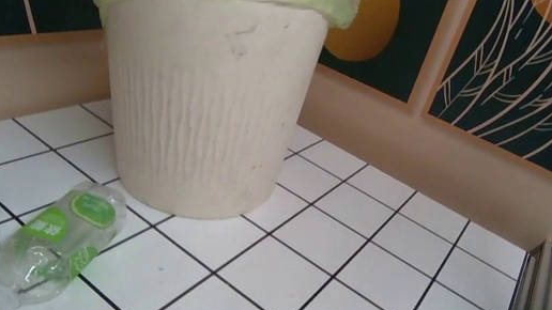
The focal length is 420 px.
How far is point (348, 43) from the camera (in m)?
0.782
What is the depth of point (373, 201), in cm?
67.4
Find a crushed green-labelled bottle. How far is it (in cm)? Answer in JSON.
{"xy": [45, 256], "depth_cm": 36.5}
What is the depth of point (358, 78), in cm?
79.5
